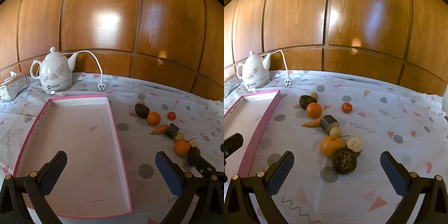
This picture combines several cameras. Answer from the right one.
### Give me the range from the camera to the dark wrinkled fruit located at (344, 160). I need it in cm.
Maybe 14.8 cm.

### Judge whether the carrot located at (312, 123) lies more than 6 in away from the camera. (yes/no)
yes

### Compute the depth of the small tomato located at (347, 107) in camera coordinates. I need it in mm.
Roughly 288 mm from the viewpoint.

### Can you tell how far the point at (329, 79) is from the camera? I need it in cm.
45.7 cm, roughly.

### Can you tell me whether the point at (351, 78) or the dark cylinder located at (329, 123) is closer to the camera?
I'd say the dark cylinder located at (329, 123).

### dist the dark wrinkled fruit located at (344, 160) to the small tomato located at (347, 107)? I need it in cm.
16.5 cm or so.

